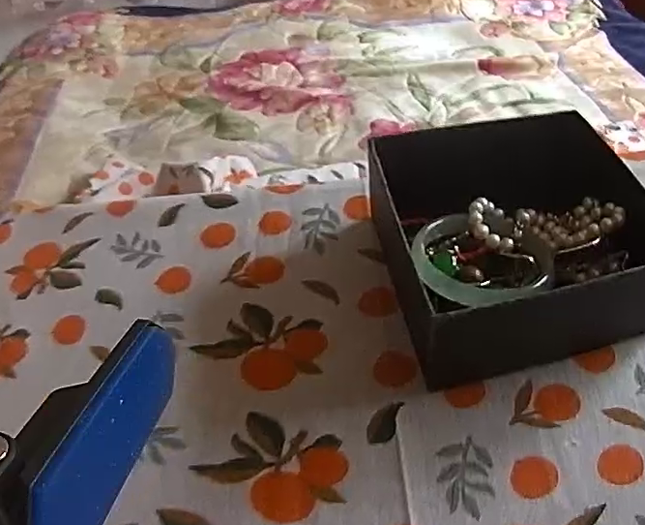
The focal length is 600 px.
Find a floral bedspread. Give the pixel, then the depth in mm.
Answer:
[318, 68], 1102 mm

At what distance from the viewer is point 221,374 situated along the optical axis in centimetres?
28.5

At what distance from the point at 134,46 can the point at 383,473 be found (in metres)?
1.22

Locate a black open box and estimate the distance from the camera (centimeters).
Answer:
(526, 334), 24.5 centimeters

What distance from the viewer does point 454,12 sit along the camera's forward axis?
4.082 ft

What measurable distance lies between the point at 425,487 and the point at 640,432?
0.328ft

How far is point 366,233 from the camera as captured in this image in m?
0.34

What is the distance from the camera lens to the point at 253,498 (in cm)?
23.9

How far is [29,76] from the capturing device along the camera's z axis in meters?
1.10

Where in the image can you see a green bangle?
[463,271]

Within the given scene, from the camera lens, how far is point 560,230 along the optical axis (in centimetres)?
29.1

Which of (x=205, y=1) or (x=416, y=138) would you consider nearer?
(x=416, y=138)

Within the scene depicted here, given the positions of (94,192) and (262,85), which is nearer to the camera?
(94,192)

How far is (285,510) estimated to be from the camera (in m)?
0.23

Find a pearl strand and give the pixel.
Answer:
(541, 223)

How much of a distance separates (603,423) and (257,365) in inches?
6.45

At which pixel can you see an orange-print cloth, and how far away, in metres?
[318,465], 0.248 metres

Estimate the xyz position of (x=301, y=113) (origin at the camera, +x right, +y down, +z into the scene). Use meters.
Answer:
(-0.038, -0.247, 0.979)

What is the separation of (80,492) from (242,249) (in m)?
0.26

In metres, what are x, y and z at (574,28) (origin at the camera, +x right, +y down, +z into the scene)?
(0.557, -0.510, 1.161)

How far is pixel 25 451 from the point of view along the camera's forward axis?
8.0cm

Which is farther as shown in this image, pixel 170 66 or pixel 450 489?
pixel 170 66
